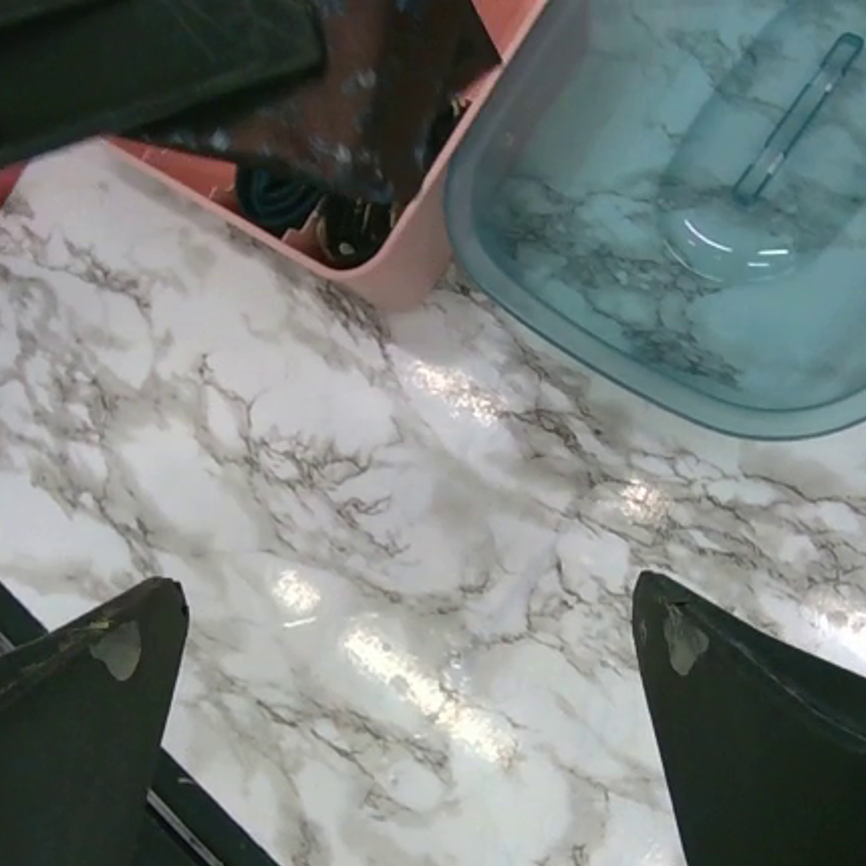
Operator: Along the gripper's forward direction, how far do the fingertips have left to the pink divided tray at (415, 256)?
Robot: Projected onto the approach axis, the distance from the fingertips to the pink divided tray at (415, 256) comes to 29.7 cm.
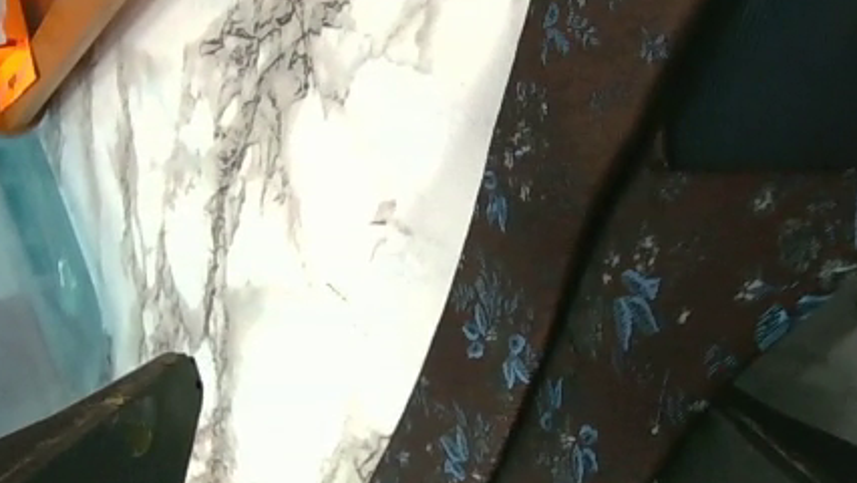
Operator: Along the gripper's forward direction, how far do the fingertips have left to the fabric at (652, 238)?
Robot: Projected onto the approach axis, the distance from the fingertips to the fabric at (652, 238) comes to 0.6 cm.
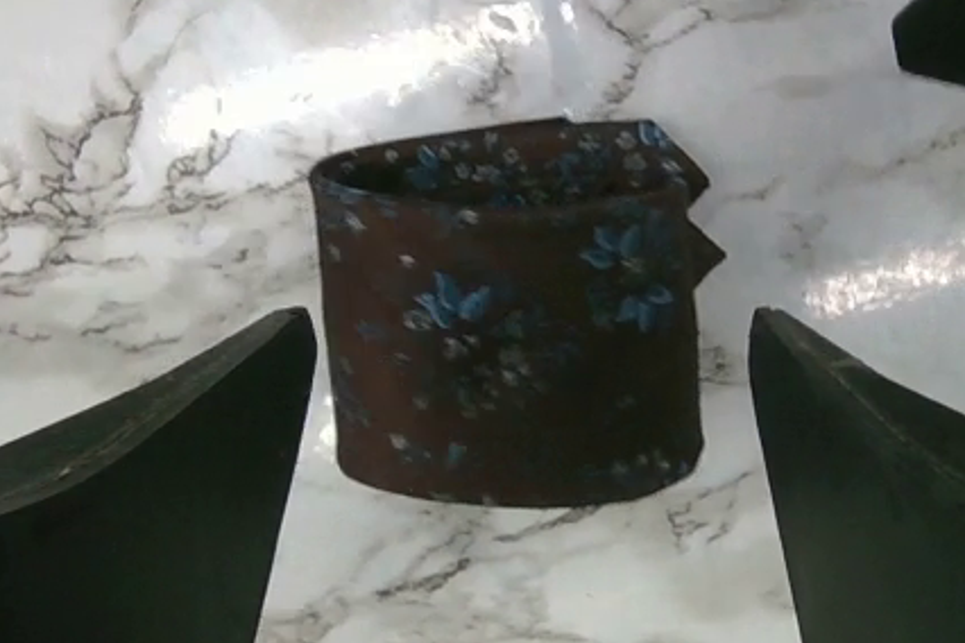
Operator: Along the gripper's forward direction, how far do the fingertips have left to the fabric at (515, 268)?
Robot: Projected onto the approach axis, the distance from the fingertips to the fabric at (515, 268) comes to 2.5 cm.
